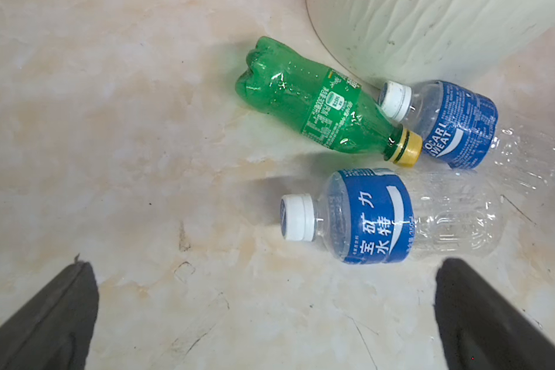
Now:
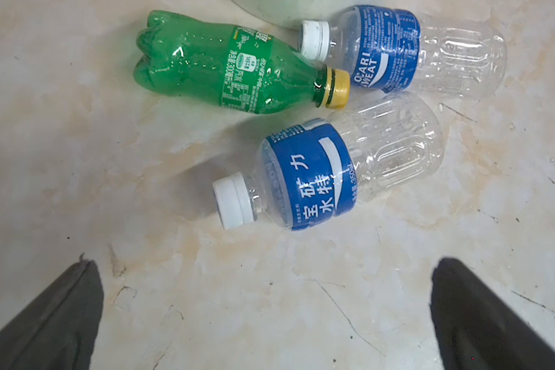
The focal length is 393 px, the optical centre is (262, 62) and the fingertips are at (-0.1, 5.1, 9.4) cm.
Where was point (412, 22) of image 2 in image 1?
[491, 109]
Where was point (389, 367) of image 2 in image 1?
out of view
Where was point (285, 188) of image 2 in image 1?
[349, 218]
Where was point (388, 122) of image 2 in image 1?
[452, 191]
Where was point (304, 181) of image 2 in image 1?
[367, 218]
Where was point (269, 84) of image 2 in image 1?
[350, 125]
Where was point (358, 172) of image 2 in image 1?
[417, 227]
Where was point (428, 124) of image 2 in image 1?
[491, 206]
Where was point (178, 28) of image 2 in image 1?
[282, 57]
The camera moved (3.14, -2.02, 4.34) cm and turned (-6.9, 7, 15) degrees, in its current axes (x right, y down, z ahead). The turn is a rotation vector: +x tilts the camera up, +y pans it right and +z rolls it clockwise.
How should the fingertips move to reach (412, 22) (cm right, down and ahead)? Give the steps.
Same point in image 1: (491, 109)
Lens distortion: small
Without the rotation = (491, 109) rotated by (6.9, -7, -15) degrees = (429, 9)
Shift in x = 429 - 412 = 17 px
Pixels from centre = 429 - 262 = 167 px
Depth = (focal length · move right - pixels from centre · move ahead) / shift = (393 · 3.14 - 167 · 4.34) / 17 = (1234.02 - 724.78) / 17 = 509.24 / 17 = 30.0 cm
Right of the camera ≈ 11.5 cm
Down from the camera ≈ -2.8 cm
Offset = (right, down, depth) - fingertips = (11.5, -2.8, 30.0) - (-0.1, 5.1, 9.4) = (11.6, -7.9, 20.6) cm
Between the fingers? no
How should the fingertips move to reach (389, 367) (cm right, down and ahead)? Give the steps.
Same point in image 1: out of view, so can't triangulate
Estimated depth ≈ 26.1 cm
Right of the camera ≈ 8.4 cm
Down from the camera ≈ 19.0 cm
Offset = (right, down, depth) - fingertips = (8.4, 19.0, 26.1) - (-0.1, 5.1, 9.4) = (8.5, 13.9, 16.7) cm
Between the fingers? no
